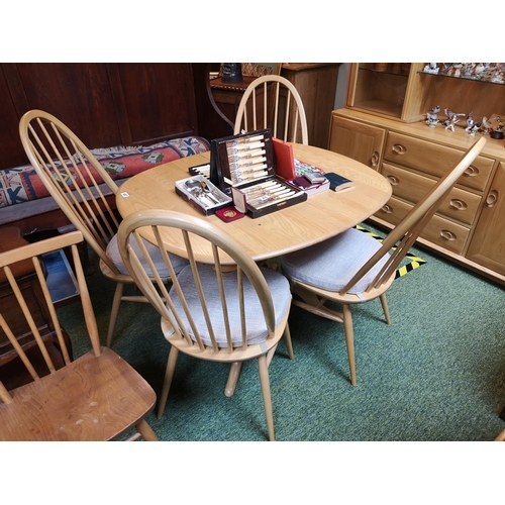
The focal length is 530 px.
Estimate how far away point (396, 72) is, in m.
2.733
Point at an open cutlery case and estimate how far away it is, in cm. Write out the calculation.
Position in the image: (251, 174)
Edges: (218, 138), (283, 207)
Apparent span = √((283 − 218)² + (207 − 138)²) = 95 px
Physical span ≈ 31.8 cm
Distance from the camera = focal length × physical span ÷ apparent span = 530 × 31.8 ÷ 95 = 177.4 cm
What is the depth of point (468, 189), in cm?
238.1
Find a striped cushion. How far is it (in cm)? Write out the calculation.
Position in the image: (232, 305)
Edges: (173, 300), (288, 307)
Apparent span = √((288 − 173)² + (307 − 300)²) = 115 px
Physical span ≈ 36.7 cm
Distance from the camera = focal length × physical span ÷ apparent span = 530 × 36.7 ÷ 115 = 169.1 cm
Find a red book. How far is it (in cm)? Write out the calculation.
Position in the image: (284, 159)
Edges: (278, 138), (288, 179)
Apparent span = √((288 − 278)² + (179 − 138)²) = 42 px
Physical span ≈ 14.6 cm
Distance from the camera = focal length × physical span ÷ apparent span = 530 × 14.6 ÷ 42 = 184.2 cm
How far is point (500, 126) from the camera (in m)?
2.405
